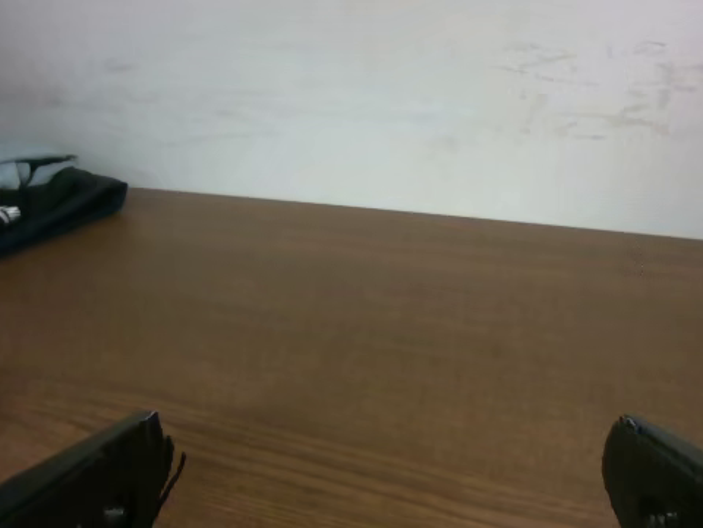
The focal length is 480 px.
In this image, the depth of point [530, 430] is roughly 306 mm.
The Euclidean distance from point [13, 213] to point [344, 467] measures 506 mm.
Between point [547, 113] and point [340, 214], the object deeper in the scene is point [340, 214].
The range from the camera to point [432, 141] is 577 mm.
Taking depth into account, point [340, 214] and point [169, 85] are 285 mm apart.
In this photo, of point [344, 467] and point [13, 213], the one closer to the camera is point [344, 467].
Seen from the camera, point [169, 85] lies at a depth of 645 mm.
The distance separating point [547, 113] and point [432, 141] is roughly 135 mm.
